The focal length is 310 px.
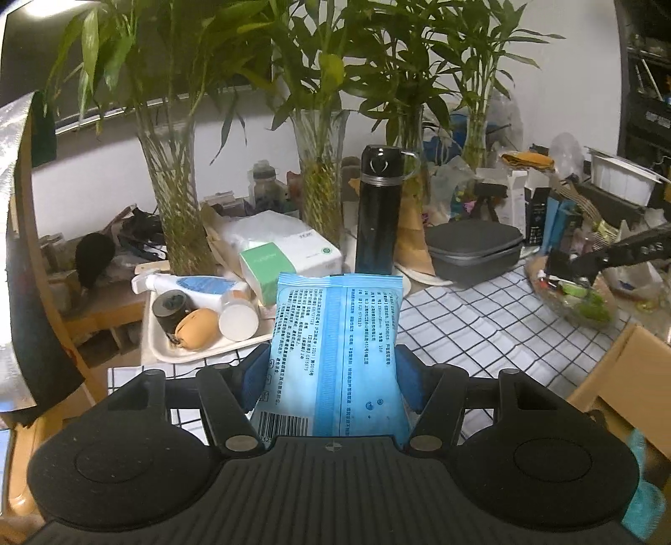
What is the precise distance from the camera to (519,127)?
117.6 cm

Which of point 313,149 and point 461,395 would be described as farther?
point 313,149

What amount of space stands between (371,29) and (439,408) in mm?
649

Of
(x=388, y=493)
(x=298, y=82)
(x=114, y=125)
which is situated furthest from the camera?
(x=114, y=125)

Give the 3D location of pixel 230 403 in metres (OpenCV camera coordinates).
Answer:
(-0.027, 0.033, 0.075)

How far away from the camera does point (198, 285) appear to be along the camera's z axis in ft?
1.502

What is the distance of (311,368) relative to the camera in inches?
5.15

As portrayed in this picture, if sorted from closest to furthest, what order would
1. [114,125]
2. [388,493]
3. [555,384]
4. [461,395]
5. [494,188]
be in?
[388,493] < [461,395] < [555,384] < [494,188] < [114,125]

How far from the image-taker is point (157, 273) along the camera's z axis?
0.505 meters

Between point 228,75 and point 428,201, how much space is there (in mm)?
495

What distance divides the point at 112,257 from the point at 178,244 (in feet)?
1.122

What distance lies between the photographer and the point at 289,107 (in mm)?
477

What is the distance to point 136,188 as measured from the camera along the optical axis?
0.836 metres

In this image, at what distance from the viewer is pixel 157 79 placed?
0.329m

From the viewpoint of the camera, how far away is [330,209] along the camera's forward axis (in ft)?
1.825

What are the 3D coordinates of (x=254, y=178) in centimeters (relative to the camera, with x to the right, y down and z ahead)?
(-22.8, -29.0, 84.3)

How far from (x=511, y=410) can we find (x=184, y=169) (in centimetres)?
51.6

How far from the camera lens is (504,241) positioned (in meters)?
0.515

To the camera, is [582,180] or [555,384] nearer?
[555,384]

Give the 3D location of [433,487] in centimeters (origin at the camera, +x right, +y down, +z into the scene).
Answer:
(1.9, 3.9, 4.7)

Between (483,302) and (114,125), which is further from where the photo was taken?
(114,125)

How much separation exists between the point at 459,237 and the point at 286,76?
42.5cm

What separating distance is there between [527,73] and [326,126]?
1291 mm
